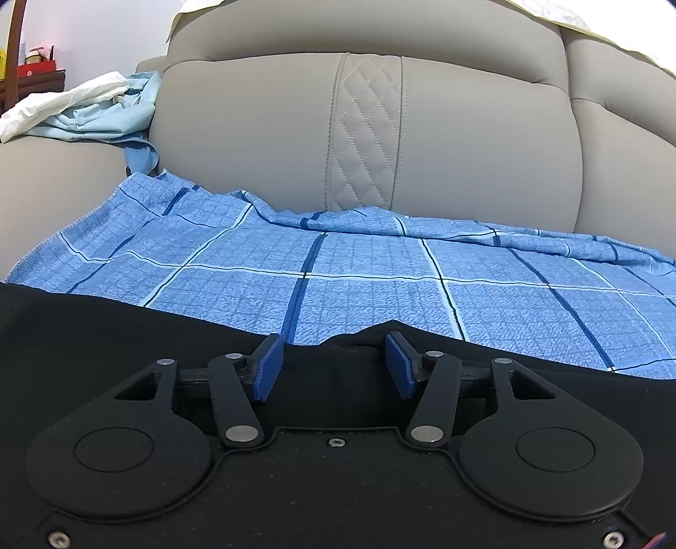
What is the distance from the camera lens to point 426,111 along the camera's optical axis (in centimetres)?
34.1

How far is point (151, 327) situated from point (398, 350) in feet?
0.38

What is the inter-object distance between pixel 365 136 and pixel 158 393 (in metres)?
0.35

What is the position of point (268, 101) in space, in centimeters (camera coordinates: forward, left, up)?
(36.3, 9.2, 21.9)

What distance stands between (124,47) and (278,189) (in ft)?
2.57

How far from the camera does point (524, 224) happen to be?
365 millimetres

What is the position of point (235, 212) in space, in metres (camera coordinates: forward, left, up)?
(0.367, 0.126, 0.071)

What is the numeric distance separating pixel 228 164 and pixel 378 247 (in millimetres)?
235

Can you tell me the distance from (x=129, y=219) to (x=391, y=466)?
1.287 feet

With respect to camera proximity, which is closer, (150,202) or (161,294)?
(161,294)

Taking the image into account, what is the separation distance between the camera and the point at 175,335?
136 millimetres

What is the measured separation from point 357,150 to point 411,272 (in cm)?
18.1

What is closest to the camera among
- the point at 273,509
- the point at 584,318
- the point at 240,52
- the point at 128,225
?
the point at 273,509

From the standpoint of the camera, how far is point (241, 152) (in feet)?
1.24

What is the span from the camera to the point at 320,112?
1.161 feet

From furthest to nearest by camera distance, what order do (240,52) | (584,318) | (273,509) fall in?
(240,52) → (584,318) → (273,509)

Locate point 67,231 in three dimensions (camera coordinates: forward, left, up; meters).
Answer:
(0.257, 0.304, 0.044)

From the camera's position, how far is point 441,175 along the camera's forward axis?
35.4cm

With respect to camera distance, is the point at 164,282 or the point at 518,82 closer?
the point at 164,282

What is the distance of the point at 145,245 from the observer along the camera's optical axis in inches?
10.71

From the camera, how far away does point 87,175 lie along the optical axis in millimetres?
305

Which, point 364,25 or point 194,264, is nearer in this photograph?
point 194,264

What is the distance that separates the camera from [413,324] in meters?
0.19
